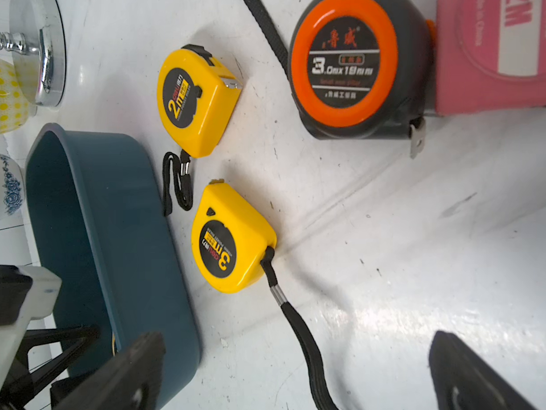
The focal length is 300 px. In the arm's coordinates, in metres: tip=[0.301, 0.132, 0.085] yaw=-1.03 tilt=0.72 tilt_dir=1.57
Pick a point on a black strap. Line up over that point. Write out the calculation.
Black strap: at (311, 364)
Where the gripper would land: (382, 271)
Error right in the image ~ -0.029 m
Error up in the image ~ -0.049 m
Image right, in the arm's axes = (cos(yaw), sin(yaw)) = (cos(-1.03), sin(-1.03)) = (0.515, -0.857)
Image up, in the arm's axes = (-sin(yaw), cos(yaw)) = (0.857, 0.515)
Move = error right * image right + error up * image up = -0.029 * (0.515, -0.857) + (-0.049) * (0.857, 0.515) = (-0.057, 0.000) m
Target = tip + move = (0.301, 0.132) + (-0.057, 0.000) = (0.244, 0.132) m
Length of the move = sqrt((-0.057)**2 + 0.000**2) = 0.057 m
Lined up to begin with (within 0.02 m)? 0.057 >= 0.02, so no
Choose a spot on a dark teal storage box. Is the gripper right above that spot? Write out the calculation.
Dark teal storage box: at (120, 210)
Where the gripper would land: (382, 271)
Error right in the image ~ -0.196 m
Error up in the image ~ 0.009 m
Image right, in the arm's axes = (cos(yaw), sin(yaw)) = (cos(-1.03), sin(-1.03)) = (0.515, -0.857)
Image up, in the arm's axes = (-sin(yaw), cos(yaw)) = (0.857, 0.515)
Move = error right * image right + error up * image up = -0.196 * (0.515, -0.857) + 0.009 * (0.857, 0.515) = (-0.093, 0.173) m
Target = tip + move = (0.301, 0.132) + (-0.093, 0.173) = (0.208, 0.305) m
Length of the move = sqrt((-0.093)**2 + 0.173**2) = 0.196 m
Lined up (within 0.02 m)? 0.196 >= 0.02, so no
